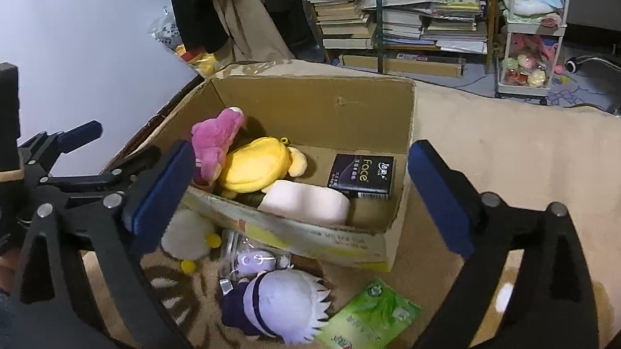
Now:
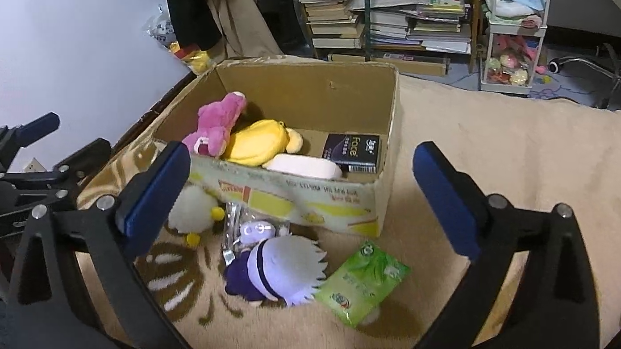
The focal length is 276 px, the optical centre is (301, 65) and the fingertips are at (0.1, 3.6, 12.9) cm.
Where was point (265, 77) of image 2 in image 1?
[266, 90]
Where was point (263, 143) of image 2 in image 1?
[261, 167]
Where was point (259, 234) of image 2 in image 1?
[258, 265]
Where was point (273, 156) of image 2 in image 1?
[273, 181]
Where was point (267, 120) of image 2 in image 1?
[268, 138]
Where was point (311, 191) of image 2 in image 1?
[311, 234]
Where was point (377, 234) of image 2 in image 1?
[387, 269]
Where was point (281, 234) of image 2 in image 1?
[281, 266]
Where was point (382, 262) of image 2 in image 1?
[391, 304]
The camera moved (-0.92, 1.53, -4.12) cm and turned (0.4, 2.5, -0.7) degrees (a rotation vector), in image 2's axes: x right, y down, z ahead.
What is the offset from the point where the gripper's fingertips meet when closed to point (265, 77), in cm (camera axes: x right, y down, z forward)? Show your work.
In image 1: (266, 90)
Lens distortion: small
Corrected for the turn = (266, 90) rotated by (-0.4, -2.5, 0.7) degrees = (253, 92)
Shift in y = 92 - 77 = 15 px
Pixels from centre = 92 - 65 = 27 px
Depth = (focal length * move down - pixels from centre * move ahead) / shift = (276 * 1.53 - 27 * (-4.12)) / 15 = (422.28 - (-111.24)) / 15 = 533.52 / 15 = 35.6 cm
Right of the camera = (x - centre x) * depth / focal length = (265 - 301) * 35.6 / 276 = -4.6 cm
Down from the camera = (y - centre y) * depth / focal length = (77 - 65) * 35.6 / 276 = 1.5 cm
Offset = (right, down, depth) - fingertips = (-4.6, 1.5, 35.6) - (0.1, 3.6, 12.9) = (-4.7, -2.1, 22.7) cm
Between the fingers? no
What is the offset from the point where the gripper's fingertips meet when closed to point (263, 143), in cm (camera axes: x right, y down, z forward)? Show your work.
In image 1: (261, 167)
Lens distortion: too large to triangulate
Depth by eye ≈ 30.4 cm
Right of the camera ≈ -4.4 cm
Down from the camera ≈ 8.9 cm
Offset = (right, down, depth) - fingertips = (-4.4, 8.9, 30.4) - (0.1, 3.6, 12.9) = (-4.5, 5.3, 17.5) cm
Between the fingers? no
